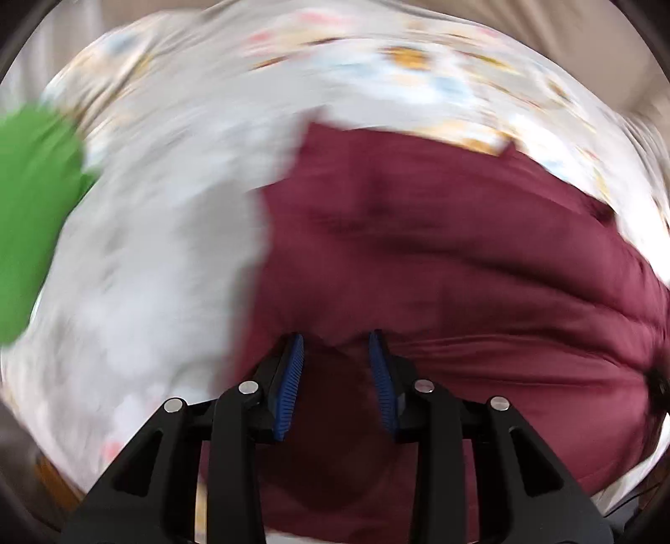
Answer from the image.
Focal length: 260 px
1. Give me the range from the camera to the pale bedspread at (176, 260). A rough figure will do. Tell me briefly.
Somewhere near 175 millimetres.
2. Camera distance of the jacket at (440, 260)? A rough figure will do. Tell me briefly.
Roughly 139 millimetres.
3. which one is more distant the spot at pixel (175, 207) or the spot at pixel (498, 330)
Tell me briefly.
Farther: the spot at pixel (175, 207)
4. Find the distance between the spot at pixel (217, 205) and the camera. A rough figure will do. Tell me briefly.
Roughly 190 millimetres.
